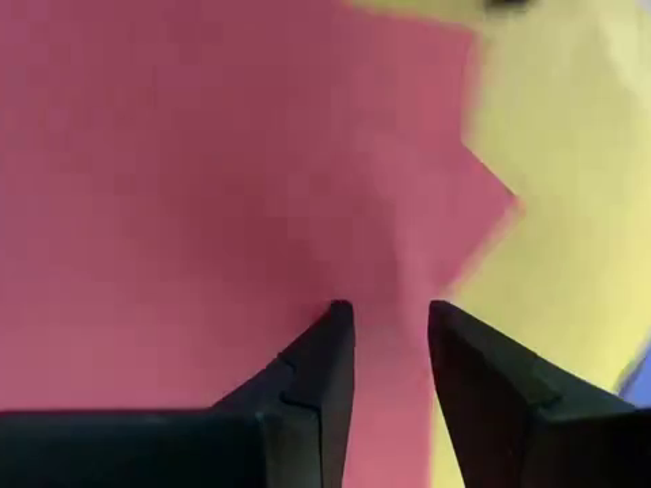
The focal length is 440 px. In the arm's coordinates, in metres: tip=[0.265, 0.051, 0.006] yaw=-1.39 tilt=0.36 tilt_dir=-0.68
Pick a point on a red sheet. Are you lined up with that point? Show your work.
Red sheet: pixel (392, 265)
Where the gripper would land: (386, 317)
Error right in the picture ≈ 0.001 m
Error up in the picture ≈ 0.014 m
Picture right, in the arm's axes = (cos(yaw), sin(yaw)) = (cos(-1.39), sin(-1.39)) = (0.180, -0.984)
Picture up, in the arm's axes = (-sin(yaw), cos(yaw)) = (0.984, 0.180)
Move = error right · picture right + error up · picture up = 0.001 · (0.180, -0.984) + 0.014 · (0.984, 0.180) = (0.014, 0.002) m
Goal = tip + move = (0.265, 0.051) + (0.014, 0.002) = (0.279, 0.053) m
Length of the move = √(0.014² + 0.002²) = 0.014 m
Lined up (within 0.02 m)? 0.014 < 0.02, so yes
